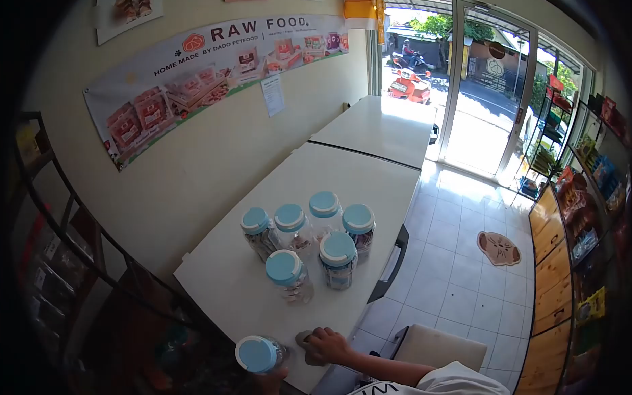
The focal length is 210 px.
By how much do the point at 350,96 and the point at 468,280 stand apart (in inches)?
89.10

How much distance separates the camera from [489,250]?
1.326 meters

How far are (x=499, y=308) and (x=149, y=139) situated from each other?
246.7 cm

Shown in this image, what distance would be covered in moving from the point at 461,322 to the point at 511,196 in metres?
1.814

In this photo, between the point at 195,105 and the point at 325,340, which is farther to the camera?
the point at 195,105

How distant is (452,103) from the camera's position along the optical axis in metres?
1.741

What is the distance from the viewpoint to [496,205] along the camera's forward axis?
185.6cm

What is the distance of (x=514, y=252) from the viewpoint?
1222mm

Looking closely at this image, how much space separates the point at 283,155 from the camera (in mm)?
1224

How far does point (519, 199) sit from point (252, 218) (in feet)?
10.081

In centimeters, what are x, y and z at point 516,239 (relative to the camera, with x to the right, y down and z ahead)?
(202.5, 42.5, 131.9)

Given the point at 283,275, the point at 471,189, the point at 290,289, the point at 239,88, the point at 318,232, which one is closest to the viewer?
the point at 283,275

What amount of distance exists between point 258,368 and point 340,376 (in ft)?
3.501

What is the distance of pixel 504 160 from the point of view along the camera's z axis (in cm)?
171.5

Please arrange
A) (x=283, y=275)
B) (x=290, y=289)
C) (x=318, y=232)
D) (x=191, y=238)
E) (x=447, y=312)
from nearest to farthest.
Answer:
1. (x=283, y=275)
2. (x=290, y=289)
3. (x=318, y=232)
4. (x=191, y=238)
5. (x=447, y=312)

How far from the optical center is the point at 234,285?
2.066ft

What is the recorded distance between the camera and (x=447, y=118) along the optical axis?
1.901 meters

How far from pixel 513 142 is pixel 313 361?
283.1 cm

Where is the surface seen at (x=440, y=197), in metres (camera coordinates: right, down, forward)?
(1.333, -0.008, 1.941)

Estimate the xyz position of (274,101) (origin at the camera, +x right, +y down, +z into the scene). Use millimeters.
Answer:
(-252, -577, 1132)

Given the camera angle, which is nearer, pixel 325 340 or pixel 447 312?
pixel 325 340

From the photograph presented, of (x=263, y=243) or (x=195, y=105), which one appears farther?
(x=195, y=105)

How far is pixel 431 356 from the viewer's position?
0.646m
